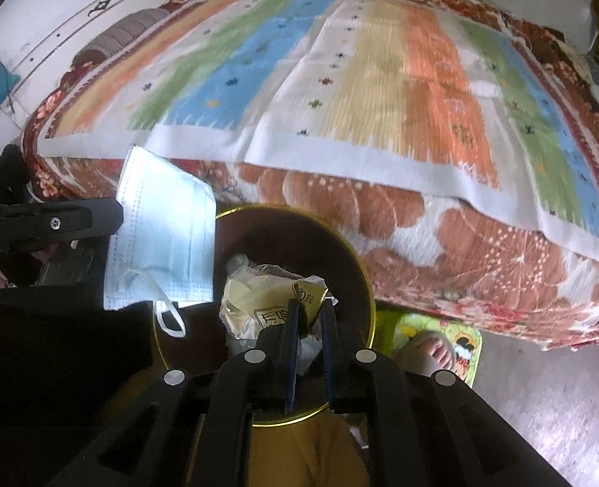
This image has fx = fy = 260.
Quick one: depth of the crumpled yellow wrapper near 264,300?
135 millimeters
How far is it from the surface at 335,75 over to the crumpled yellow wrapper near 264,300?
328 millimeters
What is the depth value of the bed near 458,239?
241 millimeters
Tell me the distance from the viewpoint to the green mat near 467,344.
438 millimeters
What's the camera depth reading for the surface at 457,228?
236 millimeters
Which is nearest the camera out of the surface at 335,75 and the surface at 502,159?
The surface at 502,159
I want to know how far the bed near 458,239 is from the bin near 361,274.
114 millimeters
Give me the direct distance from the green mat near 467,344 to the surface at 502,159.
391 millimeters
